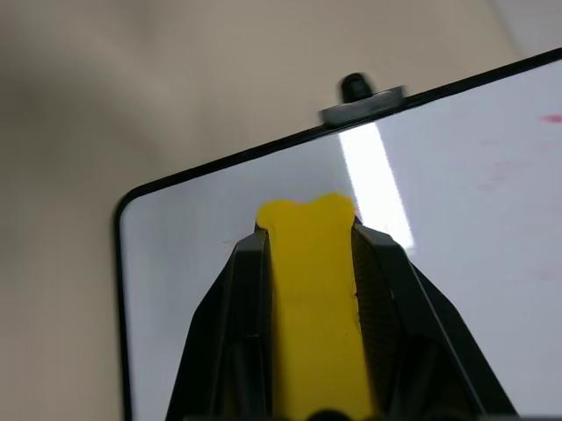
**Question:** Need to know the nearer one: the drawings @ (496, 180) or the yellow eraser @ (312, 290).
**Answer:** The yellow eraser.

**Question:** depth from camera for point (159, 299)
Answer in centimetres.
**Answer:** That's 12.6 centimetres.

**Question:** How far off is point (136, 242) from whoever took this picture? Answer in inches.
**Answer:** Point (136, 242) sits about 5.3 inches away.

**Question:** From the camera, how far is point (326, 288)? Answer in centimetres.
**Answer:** Roughly 9.0 centimetres.

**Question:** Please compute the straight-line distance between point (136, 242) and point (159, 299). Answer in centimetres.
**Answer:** Around 2.4 centimetres, point to point.

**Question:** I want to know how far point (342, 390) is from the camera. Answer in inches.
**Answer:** It's about 3.2 inches away.

